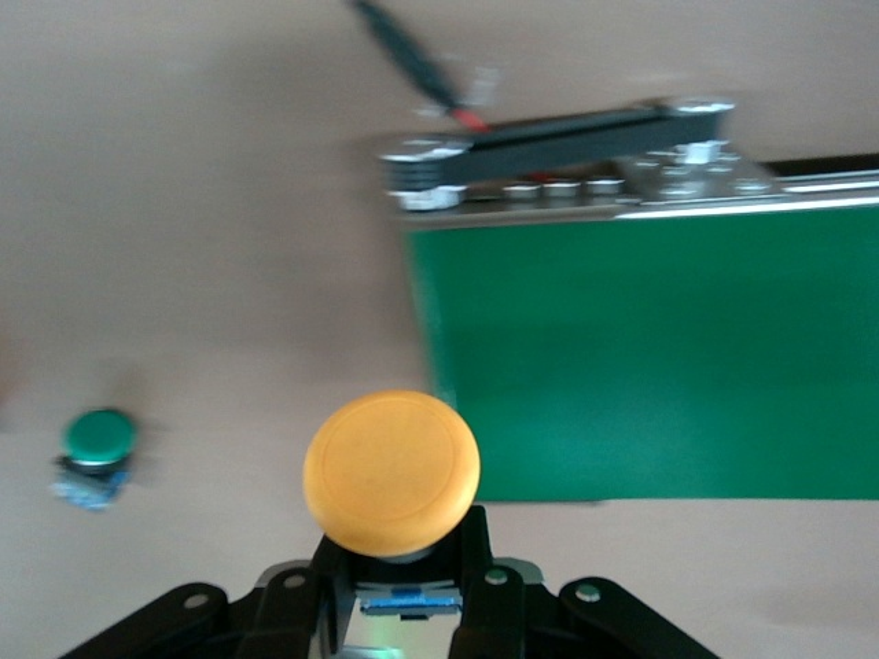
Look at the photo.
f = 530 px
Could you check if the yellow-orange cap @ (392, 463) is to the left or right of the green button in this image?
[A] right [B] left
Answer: [A] right
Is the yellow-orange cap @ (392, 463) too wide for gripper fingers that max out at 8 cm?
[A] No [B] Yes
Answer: [A] No
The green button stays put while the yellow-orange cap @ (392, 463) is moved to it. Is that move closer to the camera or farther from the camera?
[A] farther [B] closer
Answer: [A] farther
